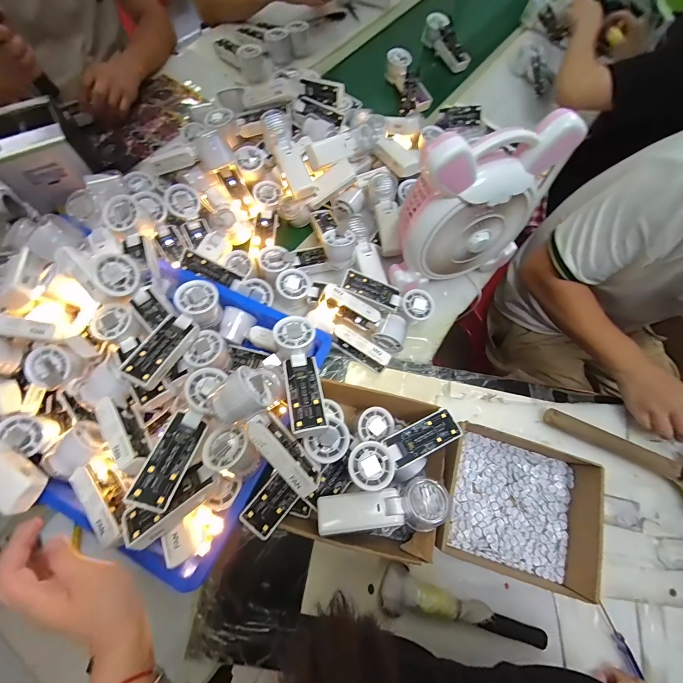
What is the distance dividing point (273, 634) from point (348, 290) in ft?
1.674

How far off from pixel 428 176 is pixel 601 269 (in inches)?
13.71

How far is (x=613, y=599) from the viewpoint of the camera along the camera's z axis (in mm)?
454

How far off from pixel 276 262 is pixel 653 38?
1.494 meters

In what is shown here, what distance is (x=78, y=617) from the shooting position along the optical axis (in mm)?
264

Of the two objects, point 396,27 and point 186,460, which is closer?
point 186,460

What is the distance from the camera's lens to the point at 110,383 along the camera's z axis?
16.44 inches

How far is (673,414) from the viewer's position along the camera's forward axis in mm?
493

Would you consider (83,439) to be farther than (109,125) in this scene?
No

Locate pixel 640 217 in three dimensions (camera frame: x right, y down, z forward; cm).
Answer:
(42.3, -17.5, 43.4)

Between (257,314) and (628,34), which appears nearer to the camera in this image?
(257,314)

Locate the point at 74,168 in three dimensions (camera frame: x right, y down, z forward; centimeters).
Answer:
(-48.2, -31.2, 55.4)

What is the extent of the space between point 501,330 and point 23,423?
3.290 feet

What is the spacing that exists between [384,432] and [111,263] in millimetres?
455

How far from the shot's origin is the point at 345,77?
3.086 feet

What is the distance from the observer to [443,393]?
537 mm

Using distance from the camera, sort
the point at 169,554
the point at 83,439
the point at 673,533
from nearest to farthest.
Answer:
the point at 169,554
the point at 83,439
the point at 673,533

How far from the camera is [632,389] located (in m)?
0.524

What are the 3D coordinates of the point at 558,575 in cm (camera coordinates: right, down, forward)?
(31.0, 33.4, 43.8)

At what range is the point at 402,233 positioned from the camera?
1.694 ft

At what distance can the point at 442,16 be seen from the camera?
2.817 feet

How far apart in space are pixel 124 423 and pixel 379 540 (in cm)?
38.0

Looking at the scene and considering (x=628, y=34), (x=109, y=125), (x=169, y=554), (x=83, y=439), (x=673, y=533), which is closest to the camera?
(x=169, y=554)
